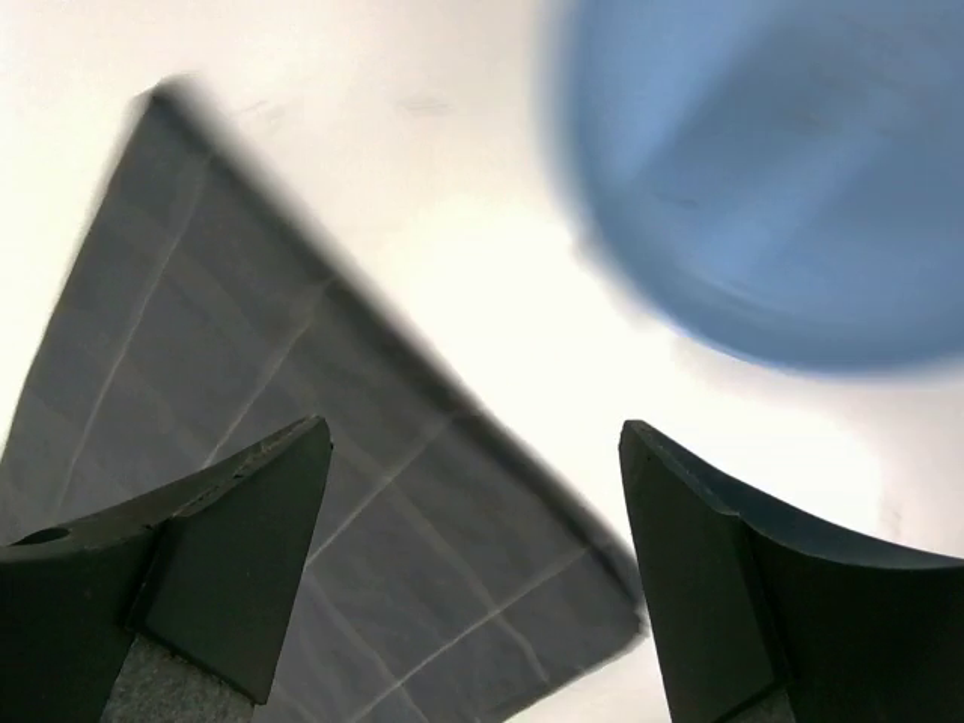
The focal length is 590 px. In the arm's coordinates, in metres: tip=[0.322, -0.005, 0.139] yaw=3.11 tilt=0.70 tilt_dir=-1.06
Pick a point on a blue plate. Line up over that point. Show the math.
Blue plate: pixel (768, 149)
Going straight down, the gripper lands at: (597, 328)
Error right in the picture ≈ 0.060 m
Error up in the picture ≈ 0.072 m
Picture right, in the arm's axes = (cos(yaw), sin(yaw)) = (cos(3.11), sin(3.11)) = (-1.000, 0.032)
Picture up, in the arm's axes = (-sin(yaw), cos(yaw)) = (-0.032, -1.000)
Move = error right × picture right + error up × picture up = 0.060 × (-1.000, 0.032) + 0.072 × (-0.032, -1.000) = (-0.062, -0.070) m
Goal = tip + move = (0.322, -0.005) + (-0.062, -0.070) = (0.260, -0.075) m
Length of the move = √((-0.062)² + (-0.070)²) = 0.094 m
Lined up to begin with (within 0.02 m)? 0.094 ≥ 0.02, so no
